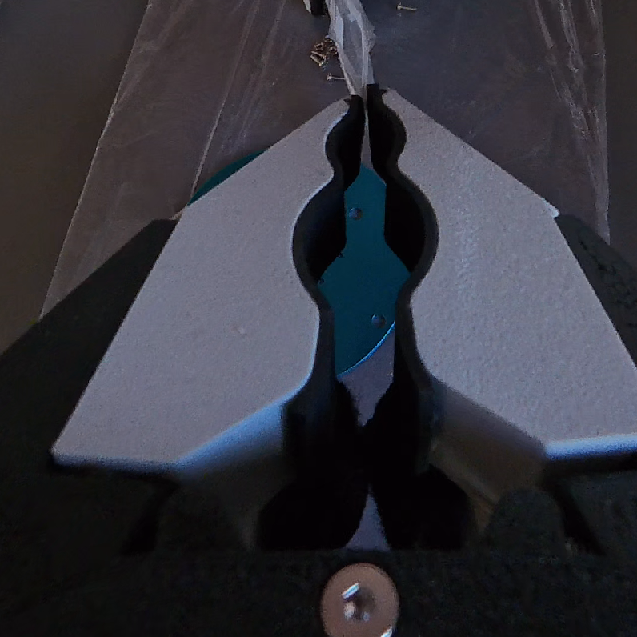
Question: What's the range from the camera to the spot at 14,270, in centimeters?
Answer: 22.6 centimeters.

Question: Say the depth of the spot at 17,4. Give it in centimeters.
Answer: 24.7 centimeters.

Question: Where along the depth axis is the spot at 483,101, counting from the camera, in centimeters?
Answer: 21.0 centimeters.

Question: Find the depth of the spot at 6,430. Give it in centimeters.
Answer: 7.4 centimeters.

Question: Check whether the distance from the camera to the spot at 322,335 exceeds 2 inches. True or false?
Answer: True.

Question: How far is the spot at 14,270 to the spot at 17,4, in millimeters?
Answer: 112 millimeters.

